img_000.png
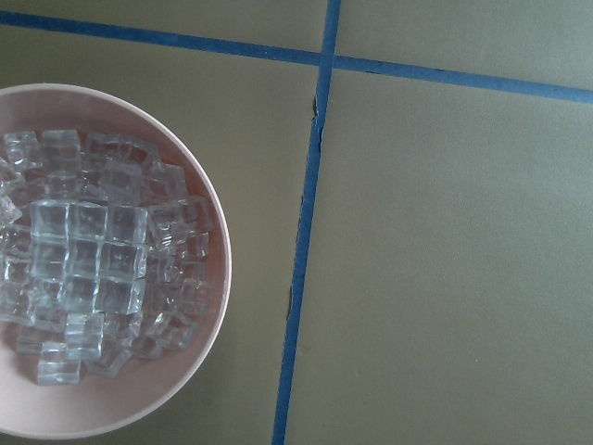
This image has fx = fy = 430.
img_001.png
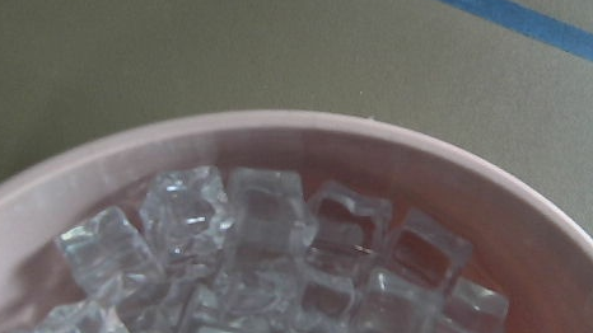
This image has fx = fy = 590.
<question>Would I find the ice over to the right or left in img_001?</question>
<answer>left</answer>
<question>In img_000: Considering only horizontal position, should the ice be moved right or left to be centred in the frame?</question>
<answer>right</answer>
